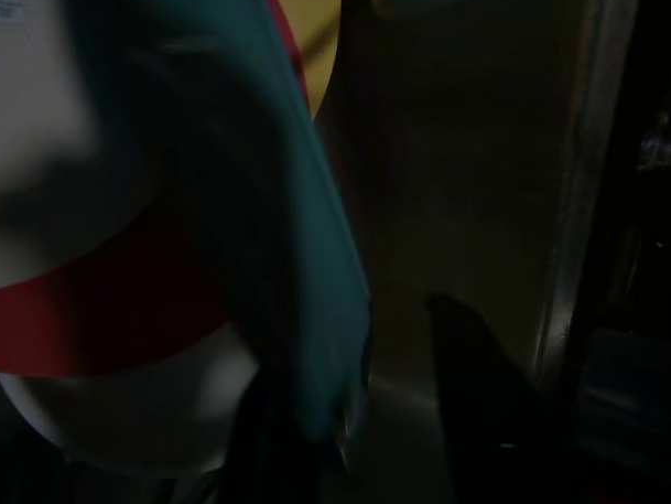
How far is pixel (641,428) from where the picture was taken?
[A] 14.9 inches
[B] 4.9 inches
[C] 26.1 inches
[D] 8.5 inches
[A]
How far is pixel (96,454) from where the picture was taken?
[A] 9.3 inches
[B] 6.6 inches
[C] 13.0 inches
[B]
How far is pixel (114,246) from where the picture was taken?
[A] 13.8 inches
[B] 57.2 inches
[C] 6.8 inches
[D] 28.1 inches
[C]
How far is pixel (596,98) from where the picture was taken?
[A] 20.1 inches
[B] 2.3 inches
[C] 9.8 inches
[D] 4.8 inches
[C]
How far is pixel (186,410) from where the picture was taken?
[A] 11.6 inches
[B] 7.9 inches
[B]
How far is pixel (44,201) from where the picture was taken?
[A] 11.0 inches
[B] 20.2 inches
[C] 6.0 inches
[C]
